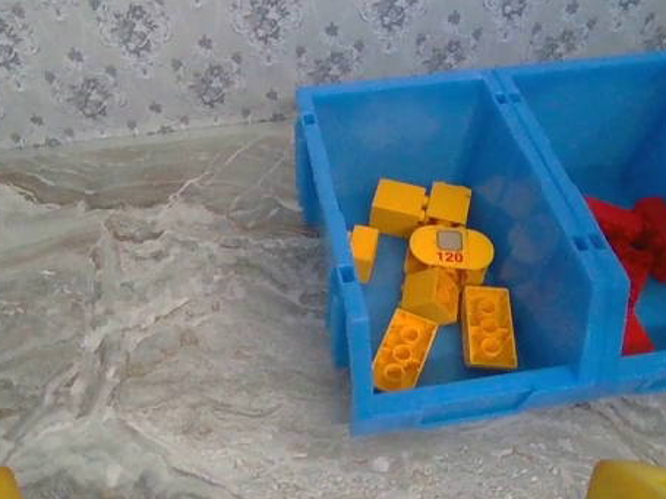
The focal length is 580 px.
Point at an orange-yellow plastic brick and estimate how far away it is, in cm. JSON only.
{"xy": [403, 353], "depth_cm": 40.5}
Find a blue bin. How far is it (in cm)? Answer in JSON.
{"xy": [621, 129], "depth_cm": 48.0}
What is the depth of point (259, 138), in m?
0.56
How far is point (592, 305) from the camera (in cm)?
32.9
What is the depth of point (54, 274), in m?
0.47
